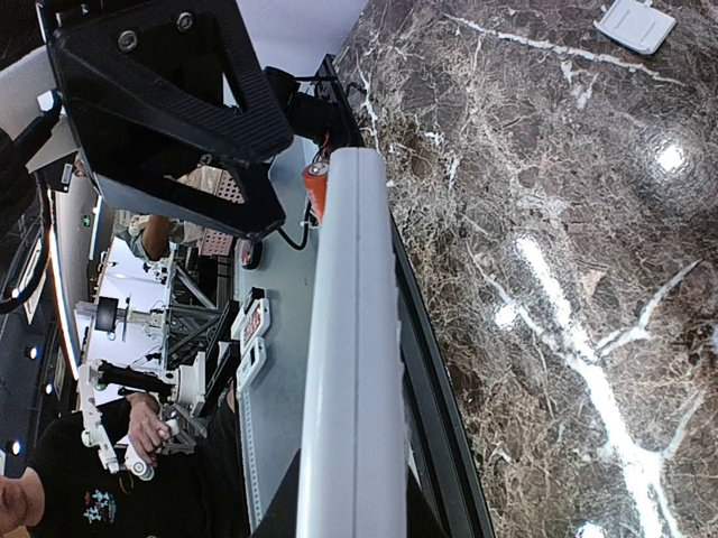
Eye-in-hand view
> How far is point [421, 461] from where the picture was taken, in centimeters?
26.8 cm
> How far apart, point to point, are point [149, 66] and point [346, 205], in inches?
3.4 in
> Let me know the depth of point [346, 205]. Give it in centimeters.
9.0 cm
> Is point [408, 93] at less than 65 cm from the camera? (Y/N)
Y
